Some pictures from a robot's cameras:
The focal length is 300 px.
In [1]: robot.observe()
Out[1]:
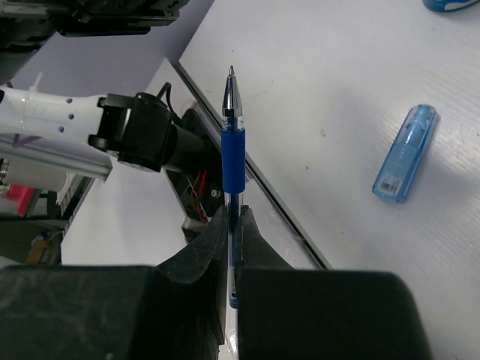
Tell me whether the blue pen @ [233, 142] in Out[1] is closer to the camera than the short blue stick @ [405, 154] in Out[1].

Yes

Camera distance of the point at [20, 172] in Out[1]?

About 82.3 cm.

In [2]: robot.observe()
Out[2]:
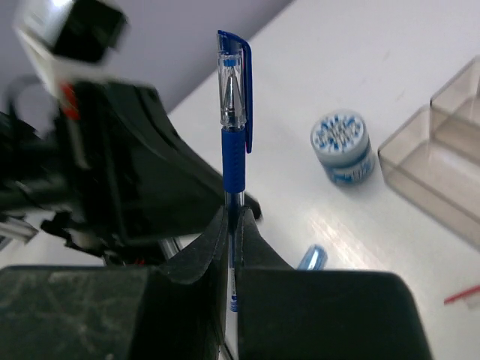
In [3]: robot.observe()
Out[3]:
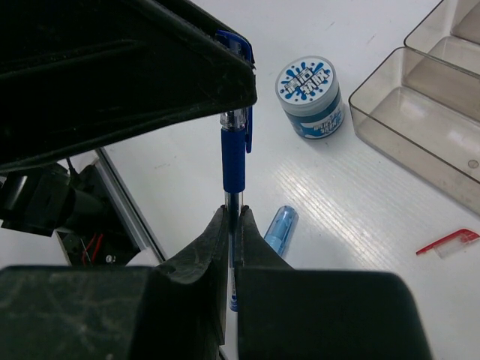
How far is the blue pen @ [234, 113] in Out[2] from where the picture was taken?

I'd estimate 11.8 cm.

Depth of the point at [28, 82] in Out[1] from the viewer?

54.5 cm or so.

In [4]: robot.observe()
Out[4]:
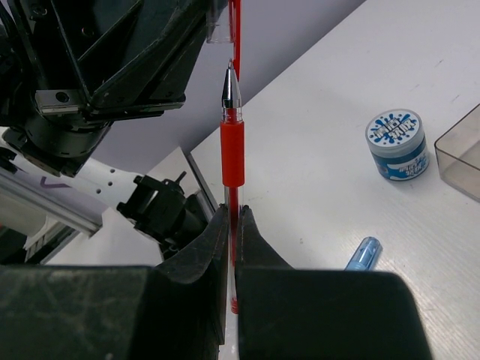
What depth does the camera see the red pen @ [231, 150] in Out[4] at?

The depth is 12.6 cm.

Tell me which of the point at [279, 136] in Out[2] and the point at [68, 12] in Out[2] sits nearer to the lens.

I'd say the point at [68, 12] in Out[2].

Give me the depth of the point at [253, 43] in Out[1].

Depth: 43.3 cm.

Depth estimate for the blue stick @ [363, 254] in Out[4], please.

The blue stick @ [363, 254] in Out[4] sits about 34.5 cm away.

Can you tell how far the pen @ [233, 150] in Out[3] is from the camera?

Approximately 12.6 cm.

